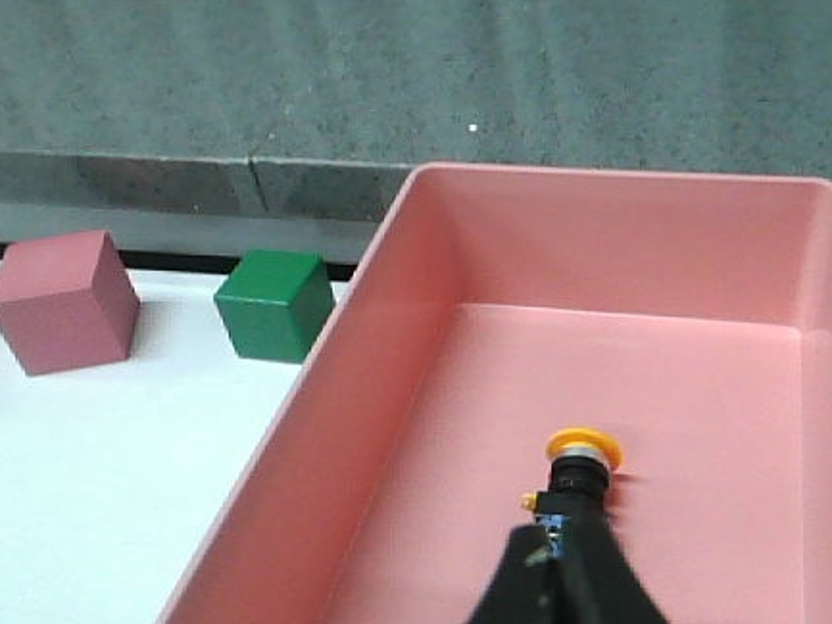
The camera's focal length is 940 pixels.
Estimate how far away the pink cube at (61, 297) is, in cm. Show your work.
True size ~ 8.0 cm
Opposite edges: (51, 236), (73, 367)
Size in pixels = sqrt((73 - 51)**2 + (367 - 236)**2) = 133 px
Depth = focal length * true size / size in pixels = 940 * 8.0 / 133 = 56.5 cm
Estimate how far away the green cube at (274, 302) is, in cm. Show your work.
True size ~ 6.5 cm
Opposite edges: (270, 360), (278, 253)
Size in pixels = sqrt((278 - 270)**2 + (360 - 253)**2) = 107 px
Depth = focal length * true size / size in pixels = 940 * 6.5 / 107 = 57.1 cm
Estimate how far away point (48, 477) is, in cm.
51.2
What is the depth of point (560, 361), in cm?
55.7
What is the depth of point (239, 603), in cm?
37.0
